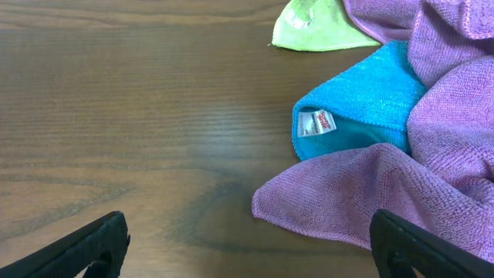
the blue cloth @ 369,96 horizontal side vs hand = right
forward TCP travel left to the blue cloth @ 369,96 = 12.5cm
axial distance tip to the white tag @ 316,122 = 11.7cm
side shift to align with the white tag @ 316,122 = right by 5.7cm
